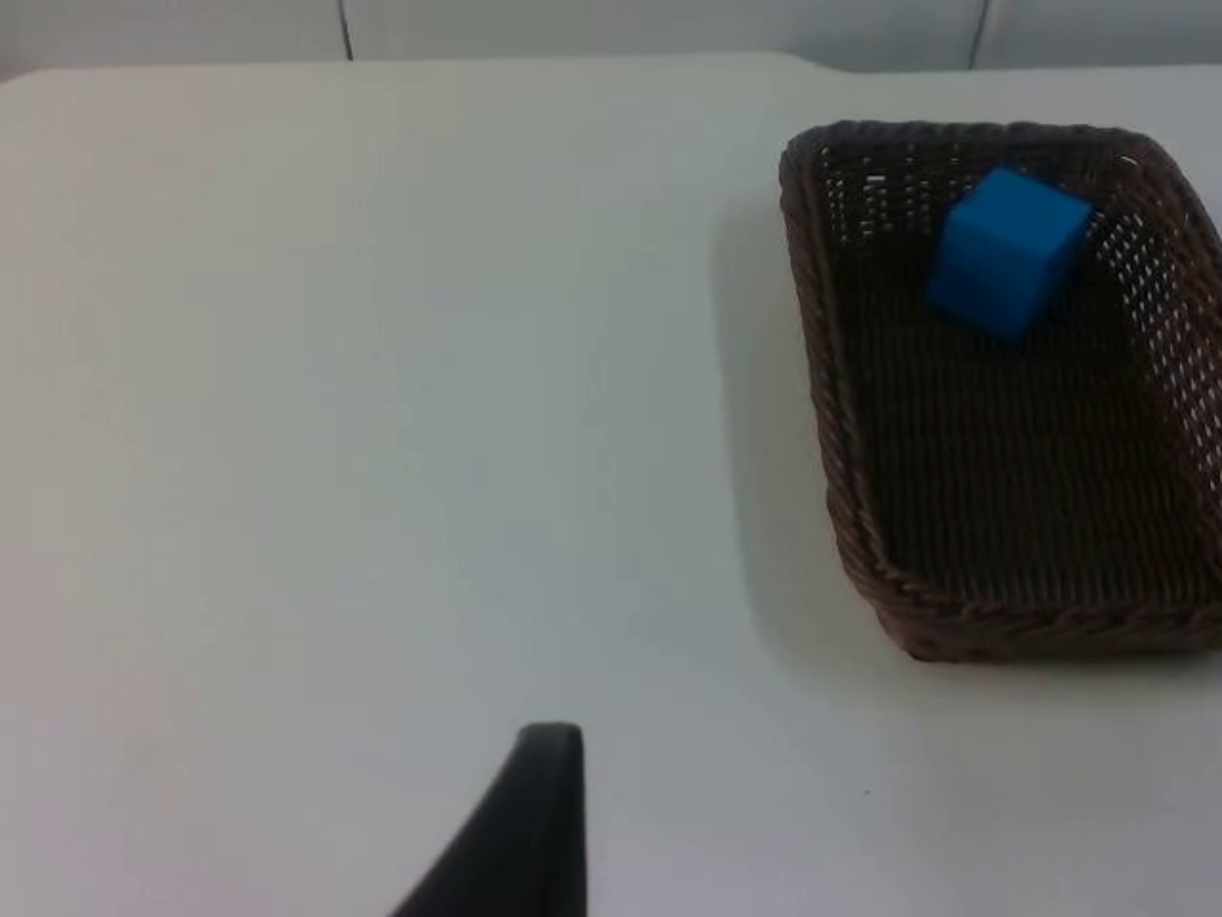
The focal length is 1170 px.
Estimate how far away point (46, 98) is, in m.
0.696
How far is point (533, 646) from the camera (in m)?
0.459
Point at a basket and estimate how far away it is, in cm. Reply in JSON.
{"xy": [1024, 507], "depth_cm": 49.7}
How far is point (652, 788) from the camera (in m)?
0.422
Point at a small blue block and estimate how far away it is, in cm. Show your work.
Position in the image: (1012, 237)
Edge pixels: (974, 324), (1035, 181)
Span in pixels = √((1035 - 974)² + (324 - 181)²) = 155 px
Physical span ≈ 6.9 cm
Depth = focal length · physical span / span in pixels = 1170 · 6.9 / 155 = 52.1 cm
